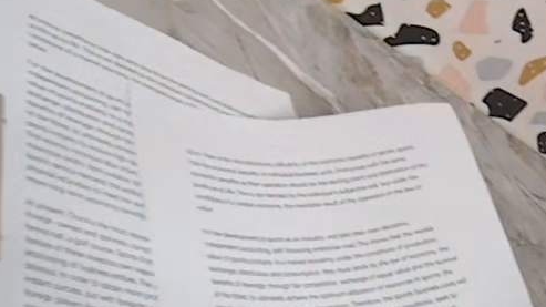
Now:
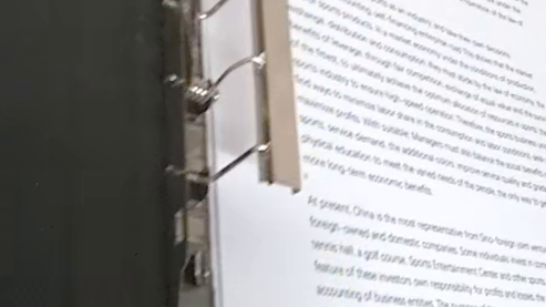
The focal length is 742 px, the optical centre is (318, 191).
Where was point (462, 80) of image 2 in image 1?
[189, 190]
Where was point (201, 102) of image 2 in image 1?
out of view
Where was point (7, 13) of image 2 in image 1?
out of view
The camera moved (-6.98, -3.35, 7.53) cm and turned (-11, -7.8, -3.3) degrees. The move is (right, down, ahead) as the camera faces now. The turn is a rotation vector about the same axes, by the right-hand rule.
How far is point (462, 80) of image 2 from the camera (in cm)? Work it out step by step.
Match in image 1: (189, 190)
Lens distortion: small, but non-square pixels can throw off triangulation
Estimated depth: about 29.9 cm
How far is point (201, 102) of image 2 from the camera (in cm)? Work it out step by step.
Match in image 1: out of view, so can't triangulate
Estimated depth: about 20.4 cm
